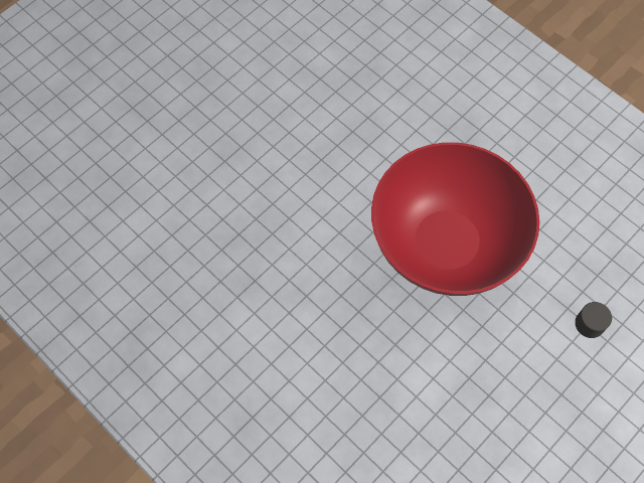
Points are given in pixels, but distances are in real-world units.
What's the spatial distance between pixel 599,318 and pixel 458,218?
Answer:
190 millimeters
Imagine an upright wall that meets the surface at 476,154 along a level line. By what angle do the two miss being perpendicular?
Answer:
76°
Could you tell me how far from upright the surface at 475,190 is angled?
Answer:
43°
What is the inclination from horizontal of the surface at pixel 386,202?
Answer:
62°
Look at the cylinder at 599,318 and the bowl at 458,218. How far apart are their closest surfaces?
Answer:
81 millimeters
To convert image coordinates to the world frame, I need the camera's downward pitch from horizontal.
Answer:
66°
